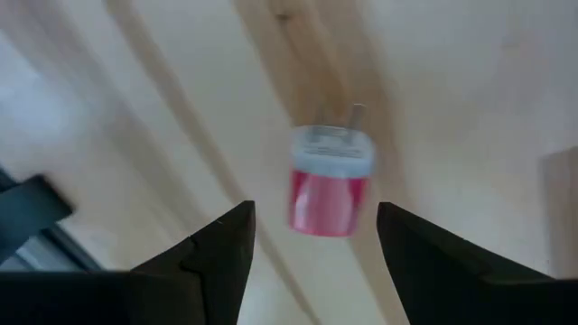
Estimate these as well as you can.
Prompt: Find which of the spot at (134, 247) and the spot at (349, 77) lies farther from the camera.
Response: spot at (134, 247)

Prompt: Does the spot at (285, 44) sit beyond the 0.066 m mark from the camera? Yes or no?
Response: yes

Prompt: The spot at (71, 174) nearer to the lens than the spot at (478, 273)? Yes or no?
Response: no

Prompt: Check whether the distance from the camera to the spot at (474, 60) is below 0.05 m. Yes or no?
Response: no

Prompt: Is the spot at (569, 216) less than 0.06 m from the camera? Yes or no?
Response: no

